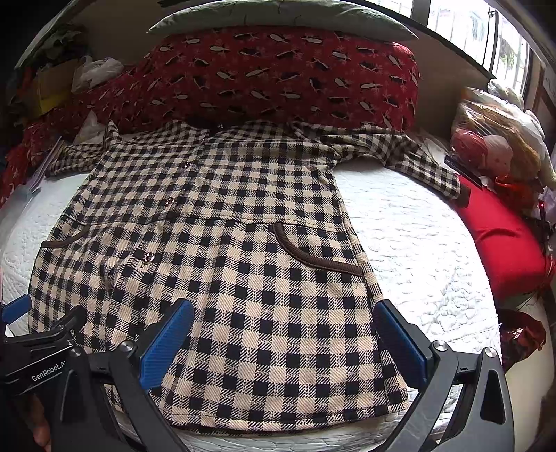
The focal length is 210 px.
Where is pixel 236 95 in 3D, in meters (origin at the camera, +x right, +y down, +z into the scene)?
(-0.104, -0.330, 0.412)

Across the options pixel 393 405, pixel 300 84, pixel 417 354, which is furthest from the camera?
pixel 300 84

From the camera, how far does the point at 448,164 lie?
0.465 m

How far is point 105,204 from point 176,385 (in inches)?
9.42

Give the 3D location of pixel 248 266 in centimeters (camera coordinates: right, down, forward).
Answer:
(-2.9, 2.6, 18.9)

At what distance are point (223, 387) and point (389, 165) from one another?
16.17 inches

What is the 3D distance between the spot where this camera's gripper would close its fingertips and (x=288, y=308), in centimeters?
4.7

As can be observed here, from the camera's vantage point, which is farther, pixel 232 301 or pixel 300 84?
pixel 300 84

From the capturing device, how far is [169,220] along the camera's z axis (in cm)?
20.6

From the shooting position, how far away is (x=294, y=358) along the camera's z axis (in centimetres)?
14.6

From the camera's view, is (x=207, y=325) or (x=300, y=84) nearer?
(x=207, y=325)

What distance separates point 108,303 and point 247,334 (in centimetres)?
12.9

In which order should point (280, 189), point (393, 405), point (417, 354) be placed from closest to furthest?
point (417, 354) < point (393, 405) < point (280, 189)

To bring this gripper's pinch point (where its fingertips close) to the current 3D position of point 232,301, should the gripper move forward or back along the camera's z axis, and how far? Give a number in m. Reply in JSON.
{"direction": "forward", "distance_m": 0.033}

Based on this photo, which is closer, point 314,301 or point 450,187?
point 314,301

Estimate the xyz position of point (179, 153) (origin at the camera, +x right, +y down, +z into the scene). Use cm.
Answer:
(-15.9, -13.2, 29.2)

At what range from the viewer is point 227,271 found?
0.584 feet

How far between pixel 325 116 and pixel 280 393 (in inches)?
20.52

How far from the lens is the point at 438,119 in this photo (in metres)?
0.560

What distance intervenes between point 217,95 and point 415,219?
48.6 centimetres

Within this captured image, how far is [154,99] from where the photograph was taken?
40.1cm

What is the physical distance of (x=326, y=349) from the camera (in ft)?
0.489

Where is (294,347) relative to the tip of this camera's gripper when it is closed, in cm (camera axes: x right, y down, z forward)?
(1.0, 5.0, 2.2)

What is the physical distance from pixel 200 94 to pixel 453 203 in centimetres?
60.4

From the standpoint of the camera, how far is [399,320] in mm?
83

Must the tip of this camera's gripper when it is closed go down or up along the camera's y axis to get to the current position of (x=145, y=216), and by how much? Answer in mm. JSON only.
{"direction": "up", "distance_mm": 60}

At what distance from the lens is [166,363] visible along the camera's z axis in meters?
0.072
